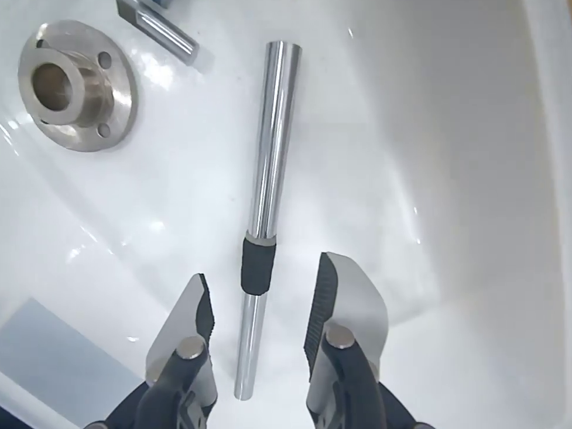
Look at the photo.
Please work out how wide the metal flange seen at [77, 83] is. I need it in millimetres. 52 mm
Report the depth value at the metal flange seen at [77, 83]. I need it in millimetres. 124 mm
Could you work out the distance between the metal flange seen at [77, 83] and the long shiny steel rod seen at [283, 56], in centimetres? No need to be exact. 10 cm
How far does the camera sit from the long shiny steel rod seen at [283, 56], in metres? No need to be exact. 0.13 m
